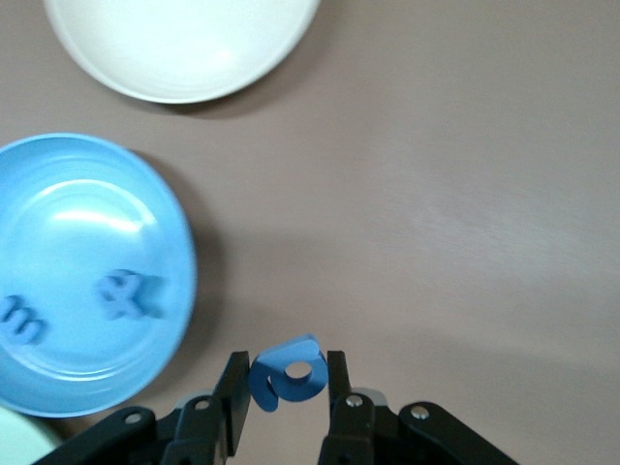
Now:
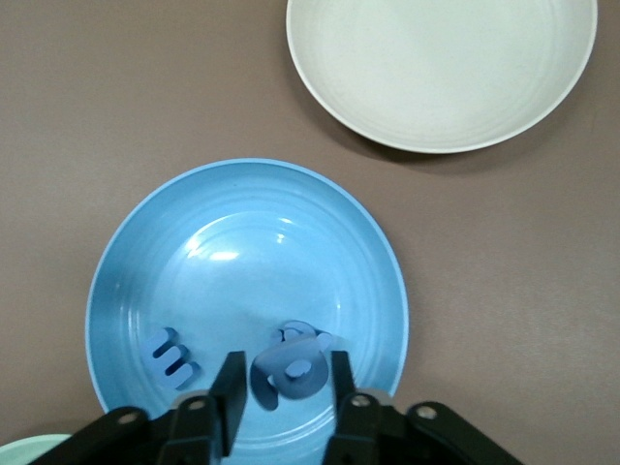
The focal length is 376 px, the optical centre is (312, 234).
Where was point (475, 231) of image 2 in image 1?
[258, 164]
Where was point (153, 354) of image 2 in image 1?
[1, 319]
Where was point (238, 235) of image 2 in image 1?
[57, 205]
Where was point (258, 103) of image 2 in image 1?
[56, 79]
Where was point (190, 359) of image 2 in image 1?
[36, 318]
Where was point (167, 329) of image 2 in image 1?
[10, 297]
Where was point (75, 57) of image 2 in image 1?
out of view
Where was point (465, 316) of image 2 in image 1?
[258, 240]
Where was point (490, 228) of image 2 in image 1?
[271, 159]
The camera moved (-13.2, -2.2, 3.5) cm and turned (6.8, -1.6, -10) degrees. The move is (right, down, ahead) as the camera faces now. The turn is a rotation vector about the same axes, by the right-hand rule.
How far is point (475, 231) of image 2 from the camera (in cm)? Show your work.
Match in image 1: (258, 164)
Lens distortion: small
With the camera's turn undone = (258, 164) rotated by (-6.8, 1.6, 10) degrees = (278, 202)
Shift in x = 278 - 475 = -197 px
Pixels from centre = 278 - 312 = -34 px
Depth = (focal length * move right - pixels from centre * move ahead) / shift = (376 * (-13.2) - (-34) * 3.5) / (-197) = (-4963.2 - (-119)) / (-197) = -4844.2 / (-197) = 24.6 cm
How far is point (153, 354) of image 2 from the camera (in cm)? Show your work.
Match in image 1: (1, 319)
Lens distortion: small
With the camera's turn undone = (1, 319) rotated by (-6.8, 1.6, 10) degrees = (-3, 309)
Shift in x = -3 - 153 = -156 px
Pixels from centre = -3 - 312 = -315 px
Depth = (focal length * move right - pixels from centre * move ahead) / shift = (376 * (-13.2) - (-315) * 3.5) / (-156) = (-4963.2 - (-1102.5)) / (-156) = -3860.7 / (-156) = 24.7 cm
